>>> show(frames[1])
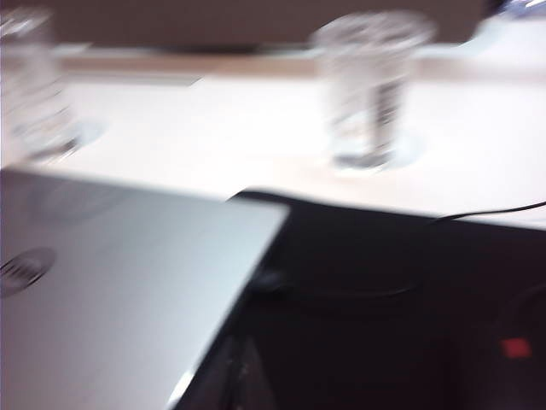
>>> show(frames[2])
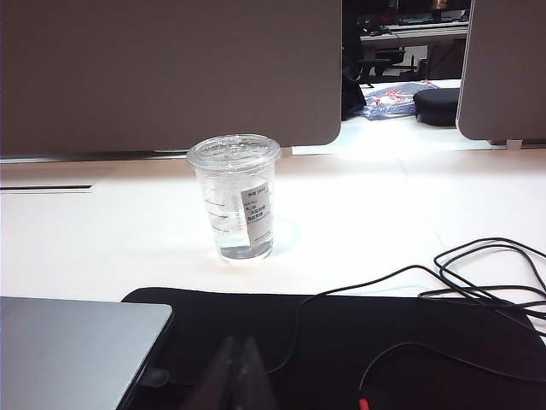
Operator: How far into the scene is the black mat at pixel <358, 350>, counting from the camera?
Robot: Depth: 0.300 metres.
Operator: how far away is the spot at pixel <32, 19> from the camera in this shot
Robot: Roughly 0.649 metres from the viewpoint.
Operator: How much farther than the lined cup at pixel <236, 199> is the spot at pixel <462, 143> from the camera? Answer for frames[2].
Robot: Depth difference is 0.364 metres.
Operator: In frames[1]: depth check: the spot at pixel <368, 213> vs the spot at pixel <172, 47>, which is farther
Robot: The spot at pixel <172, 47> is farther.
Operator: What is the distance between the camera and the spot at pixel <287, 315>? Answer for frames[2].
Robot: Roughly 0.339 metres from the viewpoint.
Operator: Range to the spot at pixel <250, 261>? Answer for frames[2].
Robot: 0.425 metres.
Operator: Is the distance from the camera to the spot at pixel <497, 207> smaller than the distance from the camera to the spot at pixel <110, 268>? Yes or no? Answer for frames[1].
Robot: No
